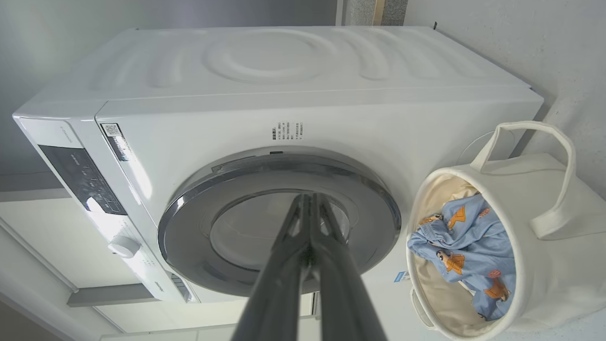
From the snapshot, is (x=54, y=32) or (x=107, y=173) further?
(x=54, y=32)

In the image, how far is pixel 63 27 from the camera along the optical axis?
1033 mm

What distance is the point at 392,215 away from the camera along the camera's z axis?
1.671 ft

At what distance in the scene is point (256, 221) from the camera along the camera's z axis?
1.916 ft

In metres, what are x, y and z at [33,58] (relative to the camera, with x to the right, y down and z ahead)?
(-1.138, -0.471, 1.085)

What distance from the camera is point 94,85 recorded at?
1.458ft

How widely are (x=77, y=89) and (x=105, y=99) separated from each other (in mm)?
78

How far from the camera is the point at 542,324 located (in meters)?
0.399

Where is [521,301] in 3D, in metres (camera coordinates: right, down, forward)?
(0.252, 0.152, 0.298)

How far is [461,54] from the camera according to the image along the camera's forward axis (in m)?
0.576

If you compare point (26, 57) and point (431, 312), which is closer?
point (431, 312)

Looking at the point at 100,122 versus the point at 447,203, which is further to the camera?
the point at 447,203

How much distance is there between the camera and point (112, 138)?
1.287 ft

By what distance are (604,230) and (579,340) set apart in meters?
0.256

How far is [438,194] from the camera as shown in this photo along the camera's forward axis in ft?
1.679

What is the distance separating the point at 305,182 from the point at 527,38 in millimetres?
507

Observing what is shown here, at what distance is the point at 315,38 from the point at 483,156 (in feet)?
1.500

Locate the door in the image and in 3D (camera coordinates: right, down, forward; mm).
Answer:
[194, 228], at (-206, 110, 514)
